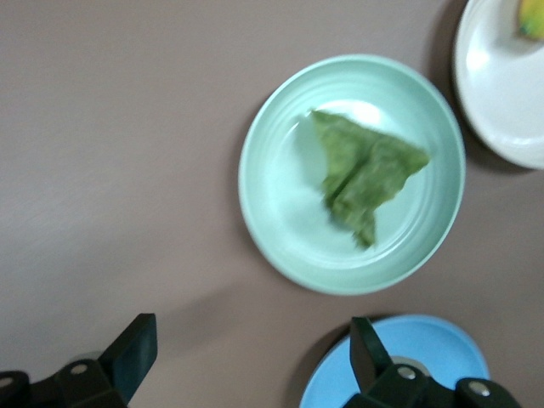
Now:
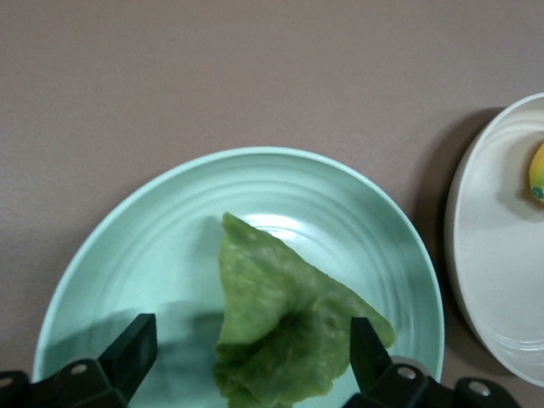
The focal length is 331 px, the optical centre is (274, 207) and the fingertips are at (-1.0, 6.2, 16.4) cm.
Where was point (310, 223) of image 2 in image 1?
[360, 100]
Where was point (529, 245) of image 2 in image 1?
[528, 72]
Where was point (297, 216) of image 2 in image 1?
[351, 97]
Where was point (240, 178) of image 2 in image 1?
[311, 85]
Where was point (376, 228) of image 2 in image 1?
[405, 92]
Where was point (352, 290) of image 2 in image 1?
[393, 136]
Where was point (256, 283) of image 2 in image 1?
[337, 141]
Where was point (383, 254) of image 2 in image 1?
[412, 108]
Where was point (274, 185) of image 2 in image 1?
[332, 83]
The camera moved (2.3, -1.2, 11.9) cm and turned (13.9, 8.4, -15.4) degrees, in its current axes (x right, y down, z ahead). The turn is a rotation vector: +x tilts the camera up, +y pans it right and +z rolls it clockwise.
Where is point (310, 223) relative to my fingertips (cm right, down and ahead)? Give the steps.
In image 1: (360, 100)
Lens distortion: small
With the camera's turn undone = (360, 100) rotated by (-13.9, -8.4, 15.4) degrees = (321, 203)
Shift in y = 203 - 223 = -20 px
Pixels from centre = 203 - 207 = -4 px
Depth = (focal length * move down - pixels from centre * move ahead) / shift = (331 * (-1.2) - (-4) * 11.9) / (-20) = (-397.2 - (-47.6)) / (-20) = -349.6 / (-20) = 17.5 cm
Right of the camera = (x - centre x) * depth / focal length = (310 - 274) * 17.5 / 331 = 1.9 cm
Down from the camera = (y - centre y) * depth / focal length = (223 - 207) * 17.5 / 331 = 0.8 cm
Offset = (right, down, depth) - fingertips = (1.9, 0.8, 17.5) - (-1.0, 6.2, 16.4) = (2.9, -5.4, 1.1) cm
Between the fingers? no
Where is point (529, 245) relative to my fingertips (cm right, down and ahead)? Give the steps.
In image 1: (528, 72)
Lens distortion: small
With the camera's turn undone = (528, 72) rotated by (-13.9, -8.4, 15.4) degrees = (463, 221)
Shift in x = 463 - 529 = -66 px
Pixels from centre = 463 - 274 = 189 px
Depth = (focal length * move right - pixels from centre * move ahead) / shift = (331 * 2.3 - 189 * 11.9) / (-66) = (761.3 - 2249.1) / (-66) = -1487.8 / (-66) = 22.5 cm
Right of the camera ≈ 17.6 cm
Down from the camera ≈ 2.6 cm
Offset = (right, down, depth) - fingertips = (17.6, 2.6, 22.5) - (-1.0, 6.2, 16.4) = (18.6, -3.6, 6.1) cm
Between the fingers? no
